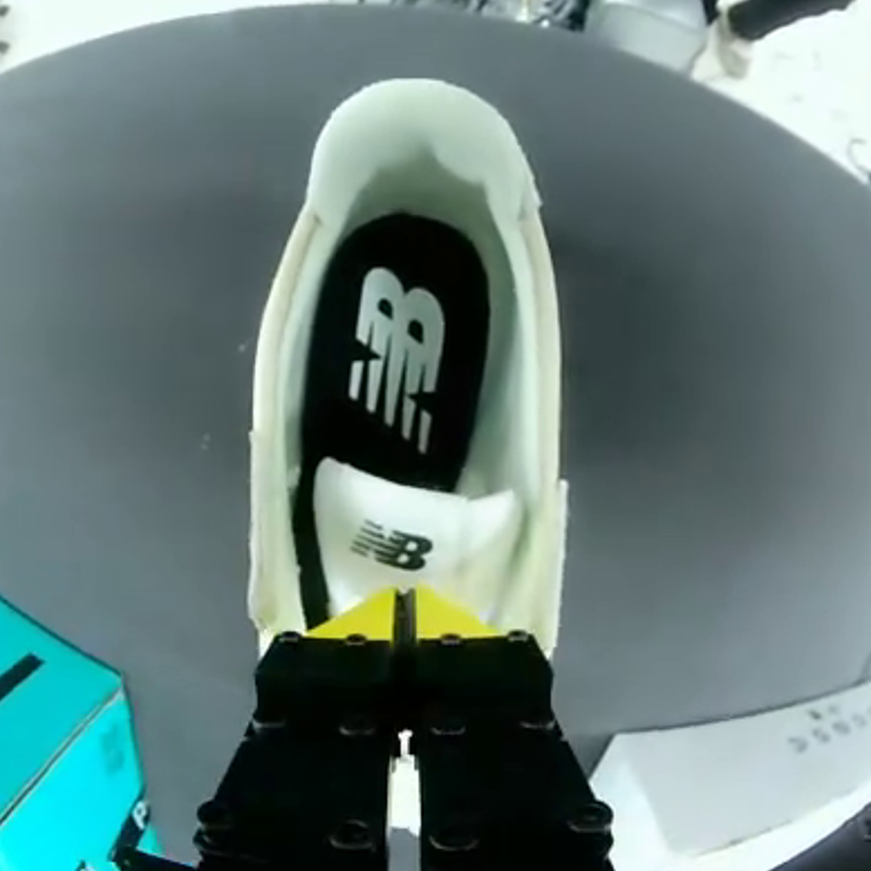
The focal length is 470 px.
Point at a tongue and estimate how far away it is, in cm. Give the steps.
Position in the image: (386, 531)
Opposite edges: (318, 534), (506, 568)
Span in the image = sqrt((506 - 318)**2 + (568 - 534)**2) = 191 px
True span ~ 5.5 cm
Depth = focal length * true span / span in the image = 470 * 5.5 / 191 = 13.5 cm
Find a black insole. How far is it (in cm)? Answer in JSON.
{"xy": [395, 372], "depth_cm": 15.7}
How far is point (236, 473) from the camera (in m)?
0.206
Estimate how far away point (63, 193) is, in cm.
19.7
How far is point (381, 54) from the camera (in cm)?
18.4
